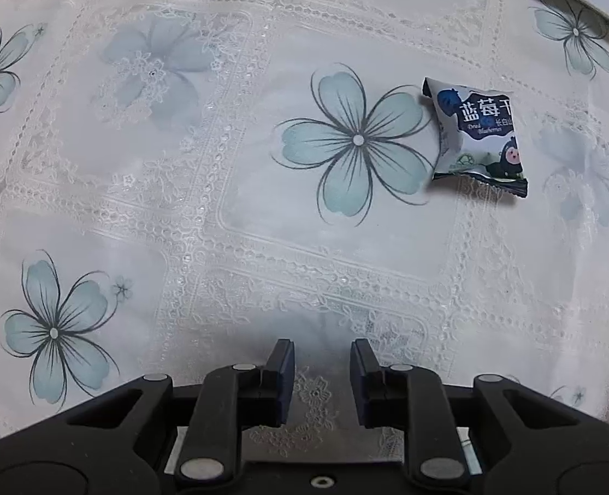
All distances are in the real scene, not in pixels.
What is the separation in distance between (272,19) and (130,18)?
86 mm

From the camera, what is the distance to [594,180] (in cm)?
19.3

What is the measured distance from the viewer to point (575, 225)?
0.190 meters

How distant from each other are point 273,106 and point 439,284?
0.391ft

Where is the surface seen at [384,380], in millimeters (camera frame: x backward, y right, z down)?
(-109, 22, 37)

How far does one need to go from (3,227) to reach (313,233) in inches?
6.94

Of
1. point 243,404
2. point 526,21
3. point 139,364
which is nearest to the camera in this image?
point 243,404

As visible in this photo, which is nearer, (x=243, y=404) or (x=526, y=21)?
(x=243, y=404)

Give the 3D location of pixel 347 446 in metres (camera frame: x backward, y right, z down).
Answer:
(-0.178, 0.020, 0.095)

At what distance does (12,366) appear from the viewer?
17.8cm

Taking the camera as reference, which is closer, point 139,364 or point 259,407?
point 259,407

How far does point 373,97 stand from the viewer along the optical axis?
0.195 meters

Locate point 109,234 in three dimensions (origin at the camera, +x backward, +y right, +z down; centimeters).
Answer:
(-18.6, -9.7, -0.7)

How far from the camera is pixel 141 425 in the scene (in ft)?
0.231

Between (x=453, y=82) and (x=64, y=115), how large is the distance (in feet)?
0.708

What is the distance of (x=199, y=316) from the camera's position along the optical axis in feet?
0.601

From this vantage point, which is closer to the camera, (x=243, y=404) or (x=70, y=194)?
(x=243, y=404)

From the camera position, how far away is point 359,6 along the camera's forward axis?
0.200m

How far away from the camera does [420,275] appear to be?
0.187 m

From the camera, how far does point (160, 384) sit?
0.093 m

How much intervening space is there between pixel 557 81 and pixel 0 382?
0.375 m

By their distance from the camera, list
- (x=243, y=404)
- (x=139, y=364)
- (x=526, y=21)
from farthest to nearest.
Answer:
1. (x=526, y=21)
2. (x=139, y=364)
3. (x=243, y=404)
